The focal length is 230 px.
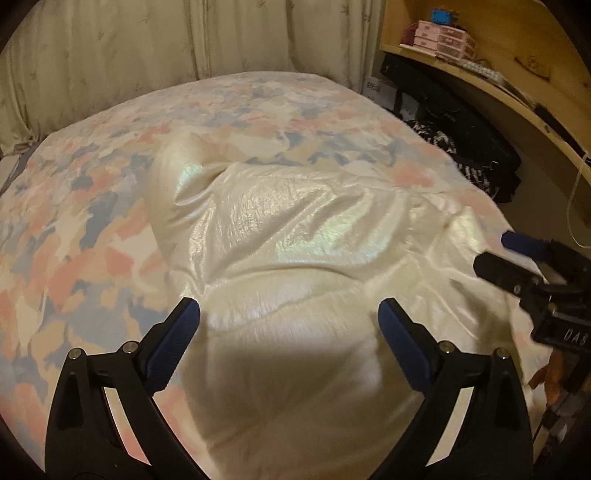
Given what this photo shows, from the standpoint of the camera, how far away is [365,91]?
119.7 centimetres

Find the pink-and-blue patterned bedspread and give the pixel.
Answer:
[92,192]

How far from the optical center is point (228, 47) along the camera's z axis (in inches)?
35.58

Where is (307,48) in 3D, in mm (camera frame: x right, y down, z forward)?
(75, -1062, 966)

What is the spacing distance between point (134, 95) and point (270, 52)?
0.83 meters

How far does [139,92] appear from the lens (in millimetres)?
869

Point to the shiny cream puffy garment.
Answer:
[295,229]

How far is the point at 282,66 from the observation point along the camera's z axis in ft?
3.65

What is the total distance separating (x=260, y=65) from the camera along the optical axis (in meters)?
1.06

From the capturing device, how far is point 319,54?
38.50 inches

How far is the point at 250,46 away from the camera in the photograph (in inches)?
37.25

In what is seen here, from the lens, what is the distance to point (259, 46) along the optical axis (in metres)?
0.96

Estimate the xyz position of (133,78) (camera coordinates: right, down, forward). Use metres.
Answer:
(-0.894, -0.872, 0.790)

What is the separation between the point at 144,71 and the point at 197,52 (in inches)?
12.32
